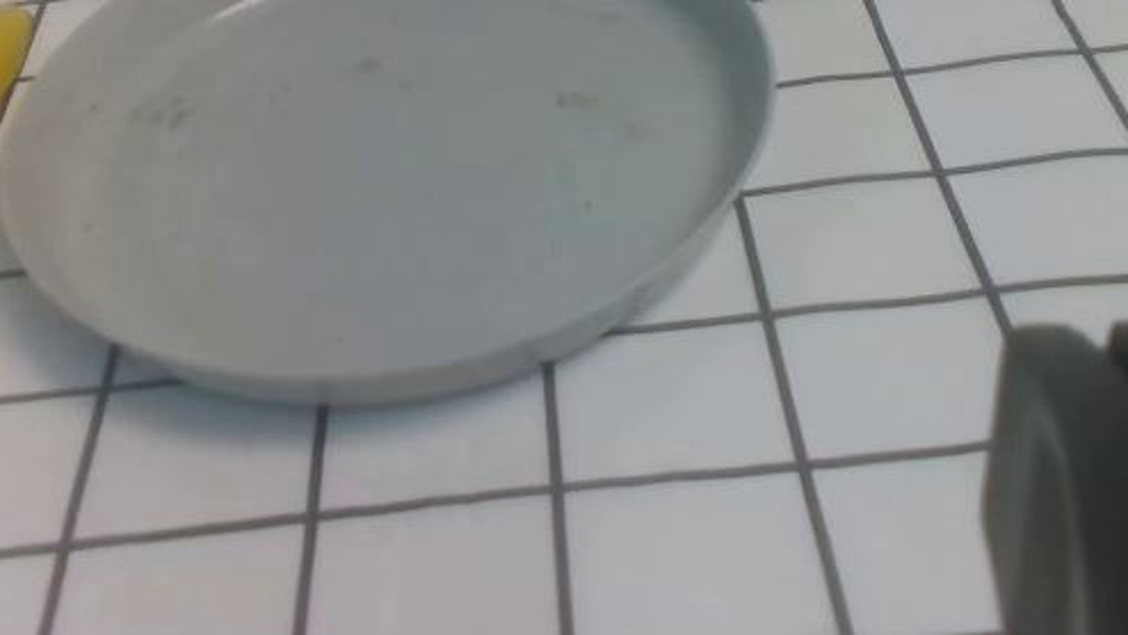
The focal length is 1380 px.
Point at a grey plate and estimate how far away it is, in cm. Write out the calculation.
Position in the image: (393, 145)
Edge pixels: (0, 201), (769, 96)
Size in pixels = √((769 - 0)² + (201 - 96)²) = 776 px
Physical size ≈ 18.9 cm
Distance from the camera = focal length × physical size / size in pixels = 1380 × 18.9 / 776 = 33.6 cm
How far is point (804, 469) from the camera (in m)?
0.277
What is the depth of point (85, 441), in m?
0.298
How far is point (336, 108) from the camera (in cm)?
37.0
